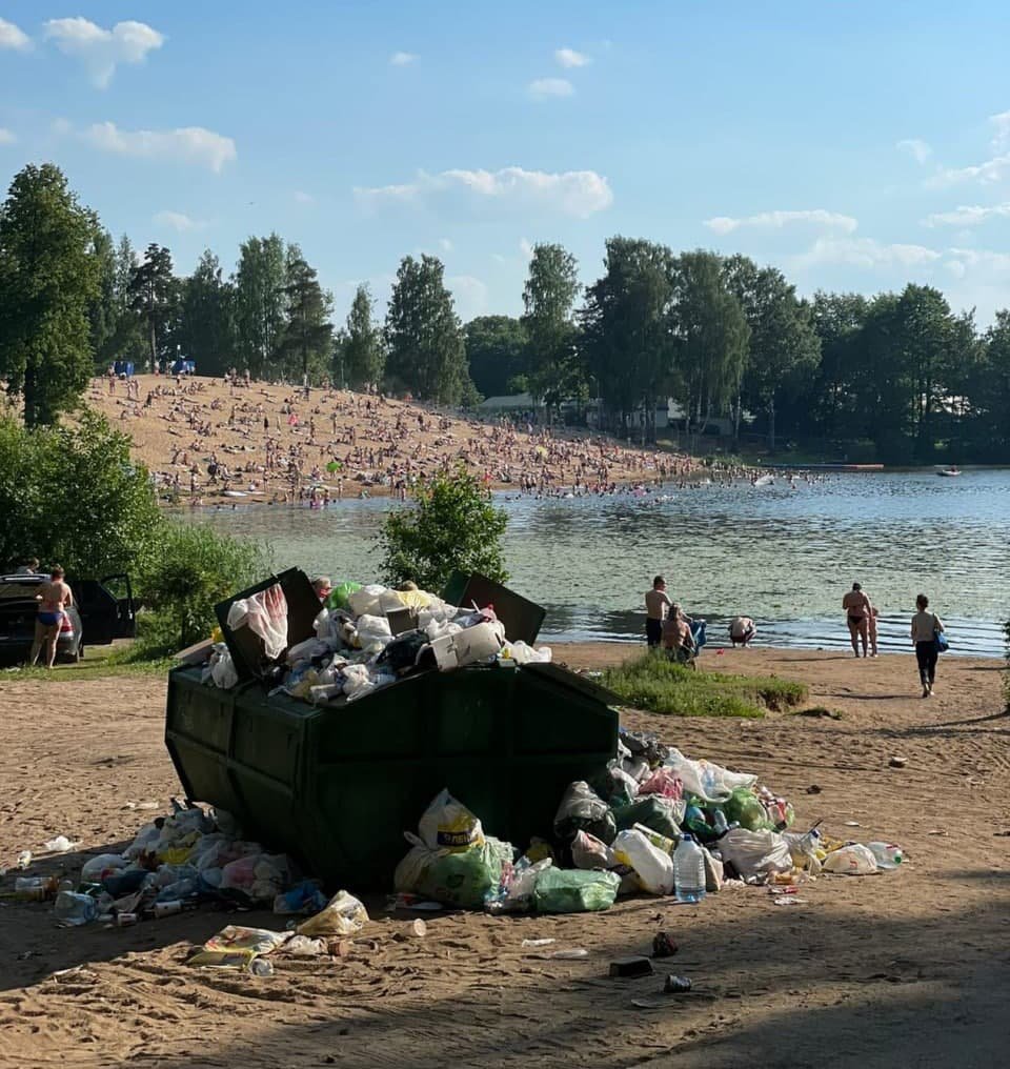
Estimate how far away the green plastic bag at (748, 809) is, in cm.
967.2
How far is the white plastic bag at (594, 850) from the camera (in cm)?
885.2
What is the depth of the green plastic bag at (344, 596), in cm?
1032.4
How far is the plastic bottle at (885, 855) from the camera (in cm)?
964.1
